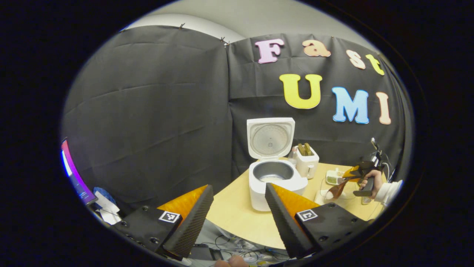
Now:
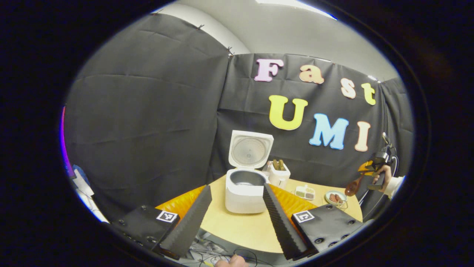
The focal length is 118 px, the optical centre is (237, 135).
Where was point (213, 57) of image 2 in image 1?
[208, 50]
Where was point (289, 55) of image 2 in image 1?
[286, 34]
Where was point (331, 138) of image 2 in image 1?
[355, 112]
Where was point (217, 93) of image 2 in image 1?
[224, 84]
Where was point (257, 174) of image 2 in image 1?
[282, 163]
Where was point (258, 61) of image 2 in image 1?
[257, 44]
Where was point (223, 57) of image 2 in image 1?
[219, 48]
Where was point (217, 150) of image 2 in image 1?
[238, 143]
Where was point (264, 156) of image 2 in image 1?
[288, 142]
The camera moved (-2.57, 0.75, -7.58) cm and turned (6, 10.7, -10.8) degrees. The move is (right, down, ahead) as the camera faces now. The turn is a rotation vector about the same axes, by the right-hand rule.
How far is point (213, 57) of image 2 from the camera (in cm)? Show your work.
Match in image 1: (208, 50)
Lens distortion: too large to triangulate
Estimated depth ≈ 99.8 cm
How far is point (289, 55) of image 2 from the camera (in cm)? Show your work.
Match in image 1: (286, 34)
Lens distortion: too large to triangulate
Estimated depth ≈ 96.0 cm
